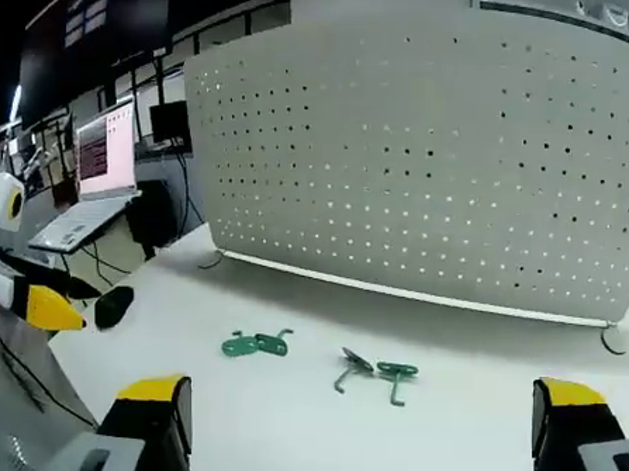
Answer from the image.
Question: Need depth of the point at column 356, row 391 from the camera.
Answer: 275 mm

Question: Need depth of the point at column 608, row 213 from the camera.
Answer: 210 mm

Question: Need depth of the point at column 180, row 349 from the camera.
Answer: 351 mm

Question: Need depth of the point at column 400, row 2 from the camera.
Answer: 2016 mm

Question: Need depth of the point at column 269, row 65 from the camera.
Answer: 345 mm

